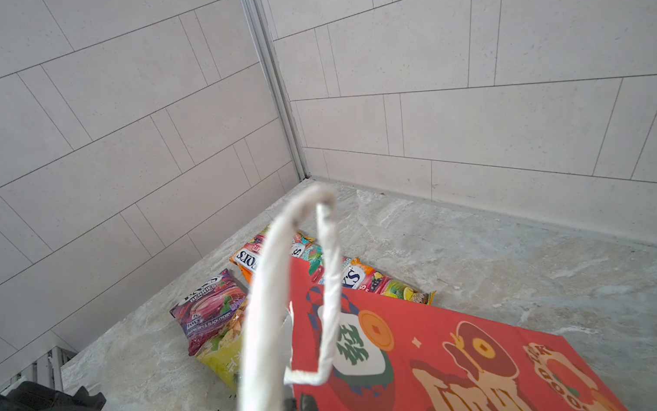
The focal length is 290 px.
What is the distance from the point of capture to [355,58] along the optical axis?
2.070 feet

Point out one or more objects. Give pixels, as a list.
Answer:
- red paper bag (482, 363)

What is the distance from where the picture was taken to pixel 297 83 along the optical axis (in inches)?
30.49

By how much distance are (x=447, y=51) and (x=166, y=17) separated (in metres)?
0.541

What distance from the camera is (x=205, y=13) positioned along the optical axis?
665 millimetres

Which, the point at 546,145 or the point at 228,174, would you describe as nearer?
the point at 546,145

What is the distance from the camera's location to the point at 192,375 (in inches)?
16.26

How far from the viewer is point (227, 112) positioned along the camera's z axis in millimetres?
733

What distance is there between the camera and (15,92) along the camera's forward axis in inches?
18.48

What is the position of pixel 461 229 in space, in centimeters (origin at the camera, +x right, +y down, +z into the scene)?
(23.0, 4.4, 54.5)

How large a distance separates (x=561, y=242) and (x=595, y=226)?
67 millimetres

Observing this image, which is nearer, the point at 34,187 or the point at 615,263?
the point at 615,263

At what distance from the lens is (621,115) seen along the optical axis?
1.391 ft

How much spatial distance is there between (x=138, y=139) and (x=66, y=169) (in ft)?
0.464

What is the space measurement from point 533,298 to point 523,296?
10 millimetres

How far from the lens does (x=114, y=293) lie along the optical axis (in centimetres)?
61.0

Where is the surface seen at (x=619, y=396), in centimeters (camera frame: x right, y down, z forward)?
(28.4, 17.7, 29.9)

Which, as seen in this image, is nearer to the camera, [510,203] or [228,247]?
[510,203]
